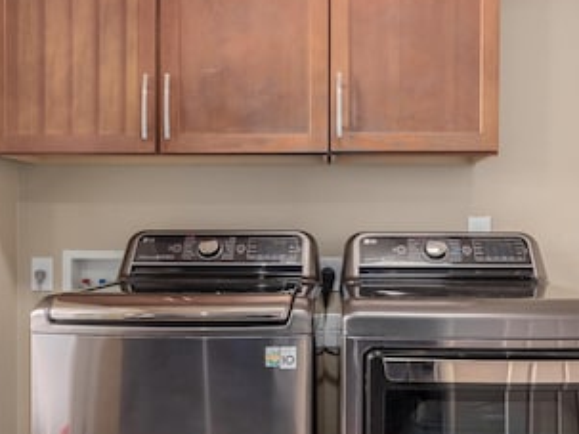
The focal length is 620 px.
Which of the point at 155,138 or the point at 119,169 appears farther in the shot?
the point at 119,169

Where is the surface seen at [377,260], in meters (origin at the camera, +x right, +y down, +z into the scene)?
(0.29, 0.14, 2.02)

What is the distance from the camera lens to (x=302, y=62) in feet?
6.35

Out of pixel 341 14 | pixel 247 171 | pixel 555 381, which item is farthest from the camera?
pixel 247 171

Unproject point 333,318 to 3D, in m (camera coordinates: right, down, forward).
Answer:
(0.12, 0.27, 1.62)

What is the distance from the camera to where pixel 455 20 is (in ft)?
6.20

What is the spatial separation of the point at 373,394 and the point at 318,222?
91cm

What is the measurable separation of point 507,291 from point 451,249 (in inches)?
13.4

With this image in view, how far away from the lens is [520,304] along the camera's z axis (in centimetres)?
145

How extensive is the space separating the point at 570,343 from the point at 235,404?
0.81 m

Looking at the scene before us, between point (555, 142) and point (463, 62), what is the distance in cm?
58

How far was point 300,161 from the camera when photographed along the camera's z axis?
2218 millimetres

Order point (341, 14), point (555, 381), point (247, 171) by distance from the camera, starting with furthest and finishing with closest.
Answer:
point (247, 171) → point (341, 14) → point (555, 381)

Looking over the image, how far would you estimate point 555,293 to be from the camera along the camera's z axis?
1.61 meters

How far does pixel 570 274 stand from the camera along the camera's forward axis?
86.6 inches

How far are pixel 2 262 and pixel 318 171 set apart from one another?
3.82 feet

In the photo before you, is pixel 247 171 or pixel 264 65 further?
pixel 247 171

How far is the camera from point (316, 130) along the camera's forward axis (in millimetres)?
1930

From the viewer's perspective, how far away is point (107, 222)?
233cm

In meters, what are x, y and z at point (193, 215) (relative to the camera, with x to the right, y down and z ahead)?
(-0.35, -0.01, 2.31)

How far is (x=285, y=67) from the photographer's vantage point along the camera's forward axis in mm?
1938

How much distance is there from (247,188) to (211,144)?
14.6 inches

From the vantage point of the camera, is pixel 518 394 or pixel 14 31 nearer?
pixel 518 394
